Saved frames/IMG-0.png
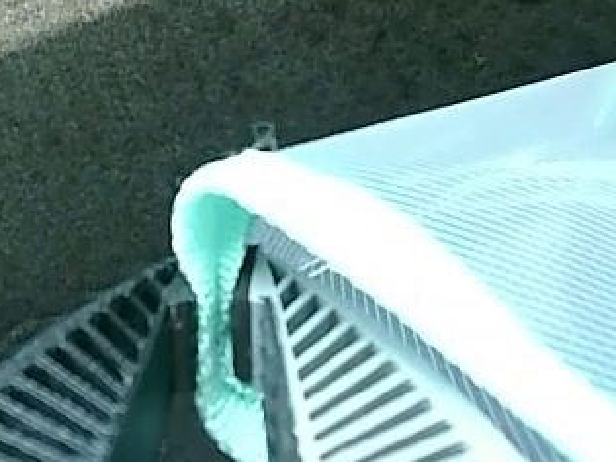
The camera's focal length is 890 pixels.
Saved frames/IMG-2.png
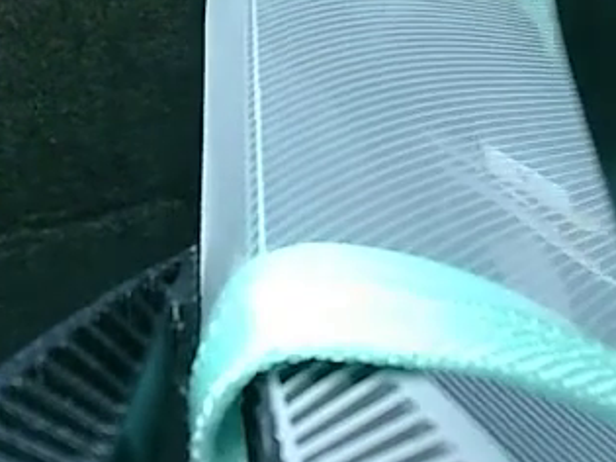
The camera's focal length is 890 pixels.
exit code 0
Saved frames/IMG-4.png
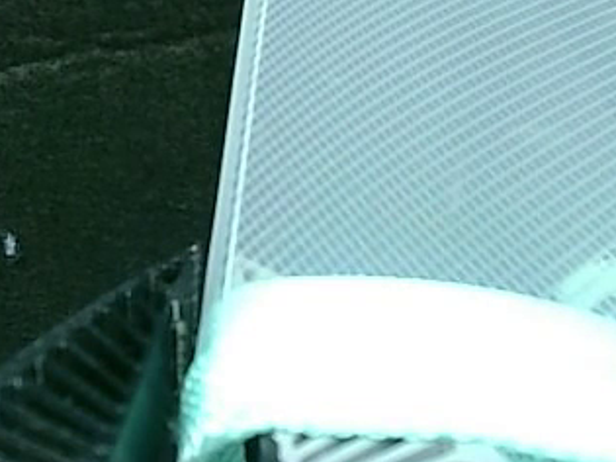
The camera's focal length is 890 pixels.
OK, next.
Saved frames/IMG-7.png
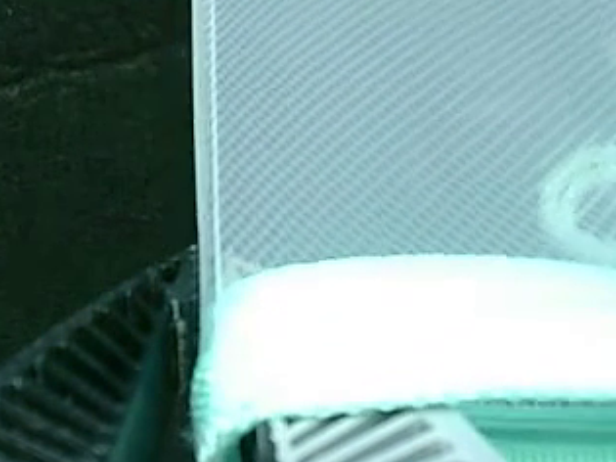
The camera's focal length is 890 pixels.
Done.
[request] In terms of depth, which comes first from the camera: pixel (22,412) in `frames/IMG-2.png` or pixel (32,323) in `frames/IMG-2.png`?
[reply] Pixel (22,412) in `frames/IMG-2.png`.
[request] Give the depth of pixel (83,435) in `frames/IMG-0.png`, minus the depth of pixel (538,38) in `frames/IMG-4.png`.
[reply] -10.1 centimetres.
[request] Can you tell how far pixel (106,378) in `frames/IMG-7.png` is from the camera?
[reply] 10.7 centimetres.
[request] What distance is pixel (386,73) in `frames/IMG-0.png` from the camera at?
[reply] 29.6 centimetres.
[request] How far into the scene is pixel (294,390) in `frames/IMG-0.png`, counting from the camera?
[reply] 10.0 centimetres.
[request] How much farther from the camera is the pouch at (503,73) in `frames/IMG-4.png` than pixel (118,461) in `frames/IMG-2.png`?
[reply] 9.3 centimetres.
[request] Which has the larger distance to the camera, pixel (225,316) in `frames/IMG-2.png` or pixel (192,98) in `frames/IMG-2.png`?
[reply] Pixel (192,98) in `frames/IMG-2.png`.
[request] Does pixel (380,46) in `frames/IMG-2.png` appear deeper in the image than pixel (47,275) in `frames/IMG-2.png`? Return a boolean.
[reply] False
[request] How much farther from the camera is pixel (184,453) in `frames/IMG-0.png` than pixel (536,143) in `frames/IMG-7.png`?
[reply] 11.2 centimetres.
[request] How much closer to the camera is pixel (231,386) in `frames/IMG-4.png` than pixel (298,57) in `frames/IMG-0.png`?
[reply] 19.4 centimetres.
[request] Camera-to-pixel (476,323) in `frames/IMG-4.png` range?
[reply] 11.0 centimetres.
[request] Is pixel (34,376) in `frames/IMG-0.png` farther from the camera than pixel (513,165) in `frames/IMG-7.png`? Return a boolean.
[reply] False
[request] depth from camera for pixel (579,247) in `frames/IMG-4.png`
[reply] 17.9 centimetres.
